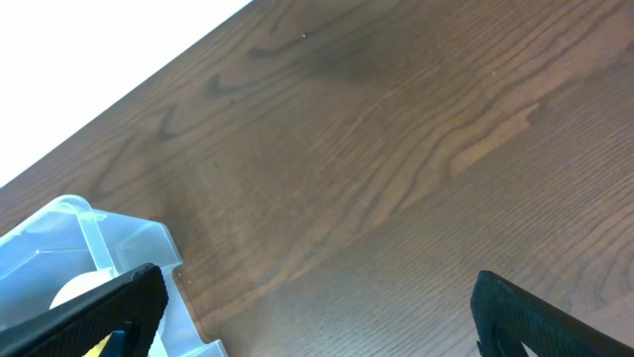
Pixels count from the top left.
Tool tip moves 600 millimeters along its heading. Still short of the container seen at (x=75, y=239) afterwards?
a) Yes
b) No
b) No
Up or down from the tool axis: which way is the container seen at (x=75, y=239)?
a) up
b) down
b) down
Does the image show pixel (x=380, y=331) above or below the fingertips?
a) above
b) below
b) below
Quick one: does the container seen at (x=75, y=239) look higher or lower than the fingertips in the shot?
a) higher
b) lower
a) higher
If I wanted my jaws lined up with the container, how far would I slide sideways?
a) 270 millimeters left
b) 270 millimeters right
a) 270 millimeters left
